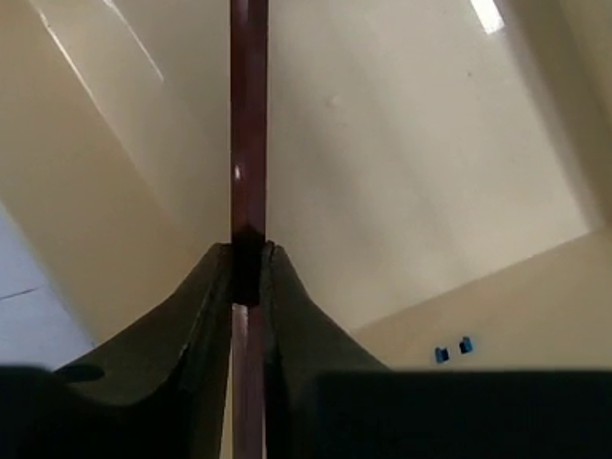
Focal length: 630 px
The dark L-shaped hex key @ (248, 35) lies roughly 5.3 centimeters from the fingertips.
